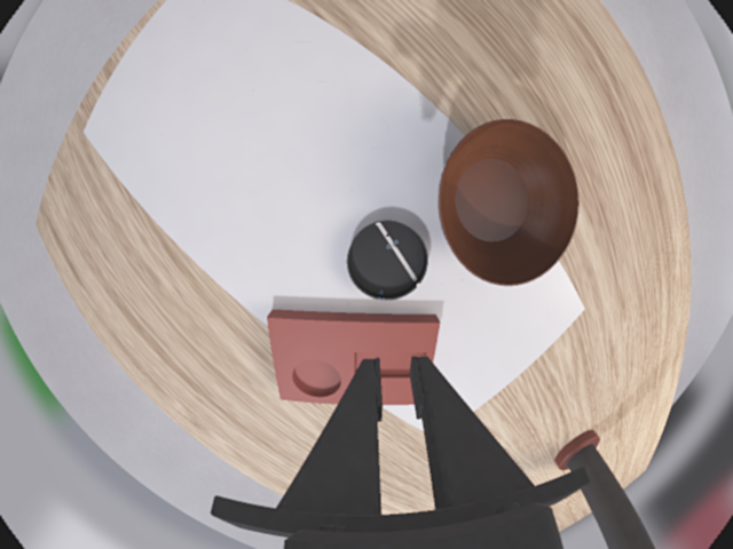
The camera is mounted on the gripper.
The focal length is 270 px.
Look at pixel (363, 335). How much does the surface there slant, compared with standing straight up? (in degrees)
90
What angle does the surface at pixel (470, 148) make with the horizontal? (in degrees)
56
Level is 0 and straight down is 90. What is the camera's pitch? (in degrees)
72
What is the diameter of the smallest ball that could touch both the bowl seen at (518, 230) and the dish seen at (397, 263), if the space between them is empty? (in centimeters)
2
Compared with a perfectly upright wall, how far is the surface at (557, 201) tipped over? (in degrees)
30
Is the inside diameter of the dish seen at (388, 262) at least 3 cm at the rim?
yes
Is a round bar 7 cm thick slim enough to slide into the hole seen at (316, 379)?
no
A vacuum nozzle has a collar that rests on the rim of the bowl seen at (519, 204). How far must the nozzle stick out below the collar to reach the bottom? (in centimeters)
4
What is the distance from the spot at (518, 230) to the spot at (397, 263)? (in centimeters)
10
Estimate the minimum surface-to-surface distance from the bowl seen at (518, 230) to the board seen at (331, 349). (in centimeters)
5
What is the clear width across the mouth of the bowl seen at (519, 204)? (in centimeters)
11
